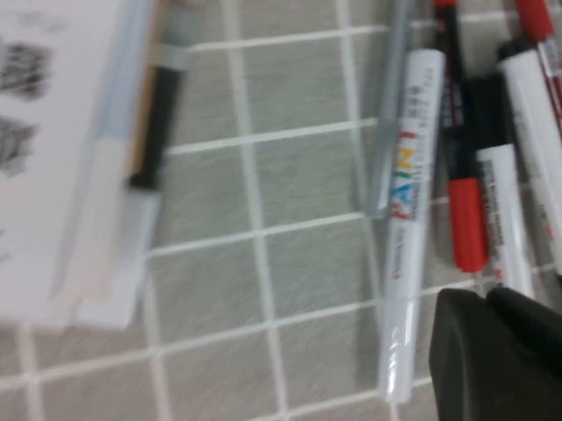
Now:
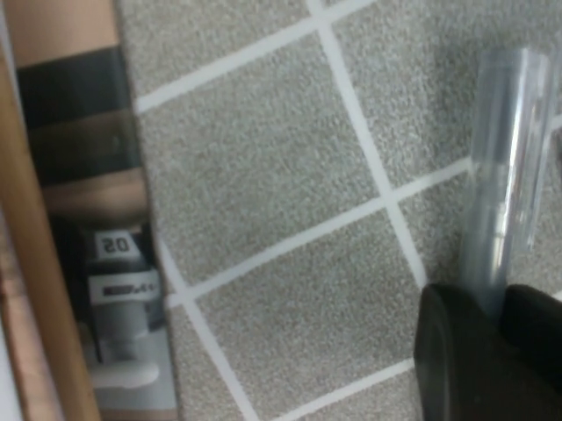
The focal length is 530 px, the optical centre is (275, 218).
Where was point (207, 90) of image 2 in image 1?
out of view
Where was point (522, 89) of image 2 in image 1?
out of view
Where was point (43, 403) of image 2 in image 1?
out of view
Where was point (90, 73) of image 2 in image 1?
out of view
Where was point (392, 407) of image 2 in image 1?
[302, 58]
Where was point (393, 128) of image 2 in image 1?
out of view
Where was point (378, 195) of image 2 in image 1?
out of view
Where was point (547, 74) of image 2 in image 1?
out of view
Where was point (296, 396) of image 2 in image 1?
[253, 32]
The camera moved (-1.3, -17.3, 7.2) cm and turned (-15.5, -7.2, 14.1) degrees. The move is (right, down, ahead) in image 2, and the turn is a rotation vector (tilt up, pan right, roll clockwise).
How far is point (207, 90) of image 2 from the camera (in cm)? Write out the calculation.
In image 1: out of view, so can't triangulate
Depth ≈ 10.5 cm
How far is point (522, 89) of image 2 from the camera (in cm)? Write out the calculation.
In image 1: out of view, so can't triangulate
Depth ≈ 10.4 cm
